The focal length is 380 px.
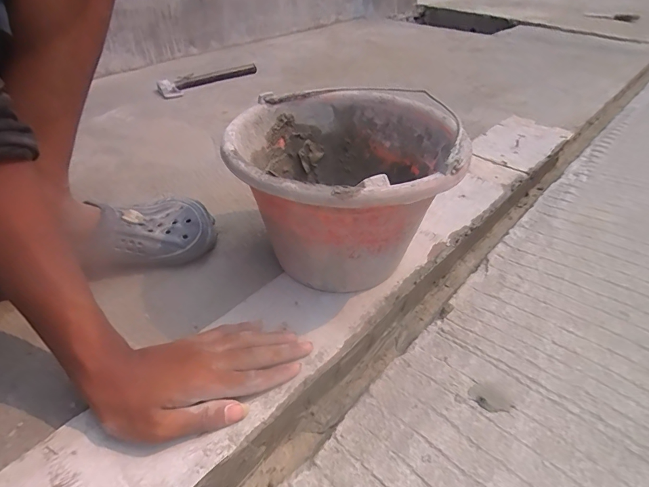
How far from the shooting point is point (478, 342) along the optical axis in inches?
15.83

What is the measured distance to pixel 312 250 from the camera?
0.382m

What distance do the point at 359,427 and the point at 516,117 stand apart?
0.764 m

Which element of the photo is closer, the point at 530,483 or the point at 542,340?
the point at 530,483

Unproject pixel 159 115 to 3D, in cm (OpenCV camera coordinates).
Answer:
(-36.8, -28.3, 83.0)

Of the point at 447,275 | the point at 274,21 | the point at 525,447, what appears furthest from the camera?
the point at 274,21

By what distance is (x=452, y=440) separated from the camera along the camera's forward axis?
0.324 meters

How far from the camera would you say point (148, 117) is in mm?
820

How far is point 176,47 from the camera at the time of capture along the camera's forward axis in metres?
1.115

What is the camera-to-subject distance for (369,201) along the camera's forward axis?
299mm

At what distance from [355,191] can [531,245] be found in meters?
0.343

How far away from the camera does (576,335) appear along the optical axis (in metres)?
0.403

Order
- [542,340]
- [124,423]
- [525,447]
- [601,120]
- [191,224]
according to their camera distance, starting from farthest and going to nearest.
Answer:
[601,120] → [191,224] → [542,340] → [525,447] → [124,423]

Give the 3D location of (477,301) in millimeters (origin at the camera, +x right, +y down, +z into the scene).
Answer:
(176, 67, 451)

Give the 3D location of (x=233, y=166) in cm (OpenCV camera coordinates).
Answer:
(-8.2, -6.9, 33.9)

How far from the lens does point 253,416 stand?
1.052 feet

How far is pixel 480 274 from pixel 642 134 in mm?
622

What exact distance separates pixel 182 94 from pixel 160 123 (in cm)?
15.9

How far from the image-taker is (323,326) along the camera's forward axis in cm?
39.3

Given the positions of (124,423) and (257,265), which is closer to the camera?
(124,423)

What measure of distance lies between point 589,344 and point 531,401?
0.100m

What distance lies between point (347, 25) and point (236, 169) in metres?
1.423

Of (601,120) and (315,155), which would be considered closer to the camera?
(315,155)
